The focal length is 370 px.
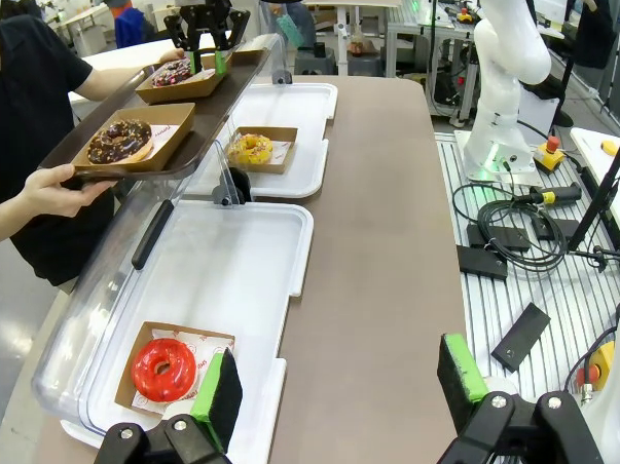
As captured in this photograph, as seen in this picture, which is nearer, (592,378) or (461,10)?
(592,378)

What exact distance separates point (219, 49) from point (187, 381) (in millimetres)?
478

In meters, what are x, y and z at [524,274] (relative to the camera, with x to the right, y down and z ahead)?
(0.466, 0.089, 0.713)

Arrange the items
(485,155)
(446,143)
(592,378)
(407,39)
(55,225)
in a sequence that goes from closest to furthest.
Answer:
(592,378)
(55,225)
(485,155)
(446,143)
(407,39)

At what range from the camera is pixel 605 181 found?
522 mm

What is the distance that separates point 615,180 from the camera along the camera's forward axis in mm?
518

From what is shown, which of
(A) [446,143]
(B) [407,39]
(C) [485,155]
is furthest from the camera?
(B) [407,39]

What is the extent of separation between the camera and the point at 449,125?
2536mm

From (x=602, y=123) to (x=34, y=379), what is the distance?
3874 mm

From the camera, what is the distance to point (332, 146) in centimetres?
79.2

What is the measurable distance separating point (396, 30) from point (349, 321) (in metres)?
2.15

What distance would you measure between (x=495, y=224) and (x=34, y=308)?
2.07 meters

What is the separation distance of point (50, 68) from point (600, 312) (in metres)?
1.26

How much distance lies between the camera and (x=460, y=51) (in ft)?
7.84

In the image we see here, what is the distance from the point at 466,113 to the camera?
241.8cm

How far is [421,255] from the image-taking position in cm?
58.6

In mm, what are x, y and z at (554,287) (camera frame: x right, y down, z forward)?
(532, 118, 684)

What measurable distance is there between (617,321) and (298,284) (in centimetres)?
68.1

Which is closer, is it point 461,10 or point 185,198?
point 185,198

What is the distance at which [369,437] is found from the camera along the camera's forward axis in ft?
1.31

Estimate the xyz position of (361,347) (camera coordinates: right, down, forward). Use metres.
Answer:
(0.070, 0.156, 0.484)

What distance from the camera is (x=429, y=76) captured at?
7.572 feet

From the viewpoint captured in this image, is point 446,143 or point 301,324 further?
point 446,143
